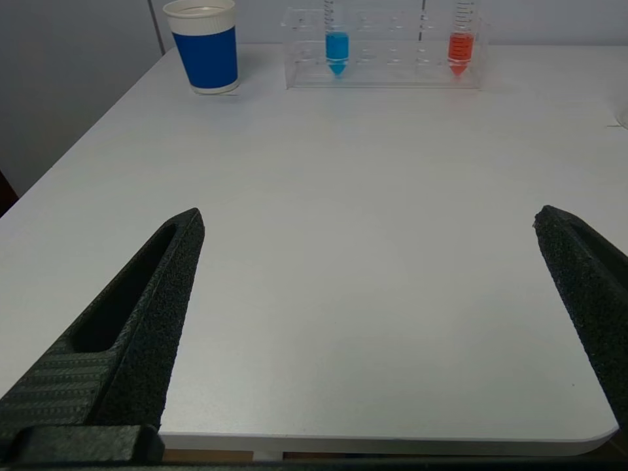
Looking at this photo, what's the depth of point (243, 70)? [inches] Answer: Depth: 22.8 inches.
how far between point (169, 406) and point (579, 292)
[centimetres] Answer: The distance is about 20.2 centimetres.
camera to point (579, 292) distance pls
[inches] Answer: That's 3.8 inches.
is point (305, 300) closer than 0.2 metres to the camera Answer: no
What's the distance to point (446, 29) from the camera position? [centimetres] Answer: I'd estimate 61.9 centimetres.
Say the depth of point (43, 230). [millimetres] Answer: The depth is 341 millimetres.
